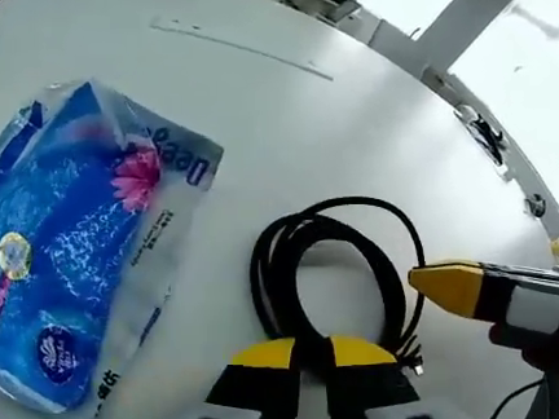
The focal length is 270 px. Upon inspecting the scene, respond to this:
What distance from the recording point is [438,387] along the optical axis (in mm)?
142

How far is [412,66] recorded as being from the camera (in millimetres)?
1411

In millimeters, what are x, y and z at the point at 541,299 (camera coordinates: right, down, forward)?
(122, 43, 78)

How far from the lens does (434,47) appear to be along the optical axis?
225.5 centimetres

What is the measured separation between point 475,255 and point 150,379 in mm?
364

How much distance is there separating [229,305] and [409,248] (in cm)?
16.8

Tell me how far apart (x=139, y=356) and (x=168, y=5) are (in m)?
0.49

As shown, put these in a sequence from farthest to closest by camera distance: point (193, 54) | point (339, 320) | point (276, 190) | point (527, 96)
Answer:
point (527, 96) → point (193, 54) → point (276, 190) → point (339, 320)

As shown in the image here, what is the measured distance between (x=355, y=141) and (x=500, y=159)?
1.36 metres

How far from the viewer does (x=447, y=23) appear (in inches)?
81.28

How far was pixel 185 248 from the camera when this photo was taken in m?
0.14

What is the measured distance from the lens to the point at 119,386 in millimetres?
82

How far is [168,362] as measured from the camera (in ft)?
0.32

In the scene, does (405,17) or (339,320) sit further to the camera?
(405,17)

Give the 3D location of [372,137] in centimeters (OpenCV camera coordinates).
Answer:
(11.6, -9.3, 32.6)

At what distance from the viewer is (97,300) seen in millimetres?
90

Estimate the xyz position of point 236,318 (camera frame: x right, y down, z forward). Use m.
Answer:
(-0.022, 0.053, 0.125)

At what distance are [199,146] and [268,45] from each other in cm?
32.1

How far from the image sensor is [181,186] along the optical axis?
142 millimetres

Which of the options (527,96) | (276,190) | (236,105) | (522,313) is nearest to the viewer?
(522,313)

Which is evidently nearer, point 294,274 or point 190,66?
point 294,274

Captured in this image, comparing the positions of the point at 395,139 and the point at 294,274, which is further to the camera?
the point at 395,139

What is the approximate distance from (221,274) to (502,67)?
112.91 inches
